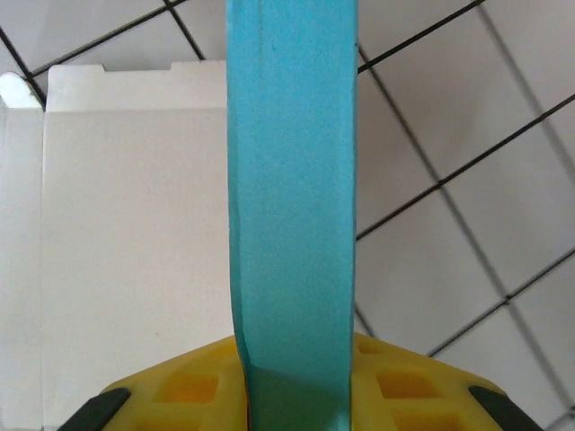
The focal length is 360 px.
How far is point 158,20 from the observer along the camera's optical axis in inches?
9.18

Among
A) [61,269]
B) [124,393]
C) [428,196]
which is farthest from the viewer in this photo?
[428,196]

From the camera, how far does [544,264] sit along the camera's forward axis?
0.265 m

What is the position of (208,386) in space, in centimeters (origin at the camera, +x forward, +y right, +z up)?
(6.9, -1.5, -3.3)

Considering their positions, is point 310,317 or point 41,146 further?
point 41,146

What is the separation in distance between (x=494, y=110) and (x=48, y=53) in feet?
1.016

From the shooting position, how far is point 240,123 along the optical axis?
6.9cm

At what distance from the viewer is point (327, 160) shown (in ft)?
0.222

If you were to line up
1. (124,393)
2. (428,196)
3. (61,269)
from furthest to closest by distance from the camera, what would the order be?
(428,196) → (61,269) → (124,393)

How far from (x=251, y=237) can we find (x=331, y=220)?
0.016 meters

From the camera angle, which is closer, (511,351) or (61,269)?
(61,269)

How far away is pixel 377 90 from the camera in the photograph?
251mm

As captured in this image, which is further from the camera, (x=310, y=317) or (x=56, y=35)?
(x=56, y=35)

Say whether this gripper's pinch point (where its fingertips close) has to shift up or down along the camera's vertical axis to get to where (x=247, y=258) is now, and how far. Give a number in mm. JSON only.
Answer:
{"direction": "up", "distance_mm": 27}

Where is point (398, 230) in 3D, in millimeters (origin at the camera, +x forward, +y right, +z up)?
(251, 79, -8)

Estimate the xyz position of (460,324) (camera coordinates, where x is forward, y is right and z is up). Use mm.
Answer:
(255, 125, -76)

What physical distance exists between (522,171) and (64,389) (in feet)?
1.147

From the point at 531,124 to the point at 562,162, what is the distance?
0.123 feet

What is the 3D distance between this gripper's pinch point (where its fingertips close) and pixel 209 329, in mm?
153

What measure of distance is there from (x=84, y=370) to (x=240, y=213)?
0.215m

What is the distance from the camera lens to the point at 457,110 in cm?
25.9

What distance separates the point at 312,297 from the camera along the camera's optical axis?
69mm

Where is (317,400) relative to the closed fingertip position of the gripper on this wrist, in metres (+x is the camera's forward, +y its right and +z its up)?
(-0.024, 0.004, -0.001)

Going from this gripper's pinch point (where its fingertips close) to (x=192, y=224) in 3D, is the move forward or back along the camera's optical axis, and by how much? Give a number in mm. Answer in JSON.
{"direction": "forward", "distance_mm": 139}

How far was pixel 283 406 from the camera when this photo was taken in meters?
0.071

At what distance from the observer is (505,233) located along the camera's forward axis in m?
0.261

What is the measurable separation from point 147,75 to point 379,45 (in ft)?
0.531
